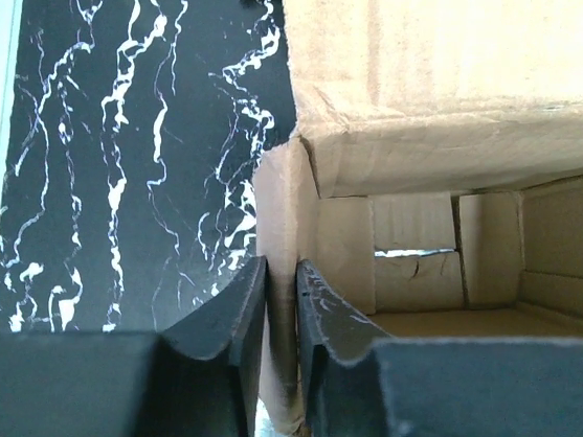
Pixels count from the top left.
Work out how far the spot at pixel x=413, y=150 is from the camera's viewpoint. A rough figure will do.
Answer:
The camera is 16 centimetres from the spot at pixel x=413, y=150.
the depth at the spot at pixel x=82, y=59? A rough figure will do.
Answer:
Approximately 38 centimetres.
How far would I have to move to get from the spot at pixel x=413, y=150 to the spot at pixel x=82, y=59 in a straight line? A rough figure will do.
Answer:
Estimated: 35 centimetres.
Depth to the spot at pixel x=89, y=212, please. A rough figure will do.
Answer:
I'd estimate 36 centimetres.
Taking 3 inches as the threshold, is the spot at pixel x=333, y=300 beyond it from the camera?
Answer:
yes
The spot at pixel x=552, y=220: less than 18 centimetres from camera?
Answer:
no
